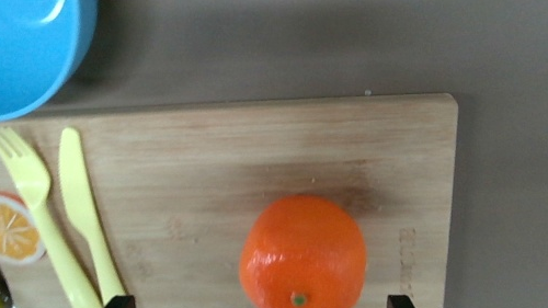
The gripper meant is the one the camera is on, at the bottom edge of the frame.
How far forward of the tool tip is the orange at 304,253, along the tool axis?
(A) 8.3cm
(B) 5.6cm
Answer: B
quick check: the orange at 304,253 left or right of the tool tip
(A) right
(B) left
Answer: A
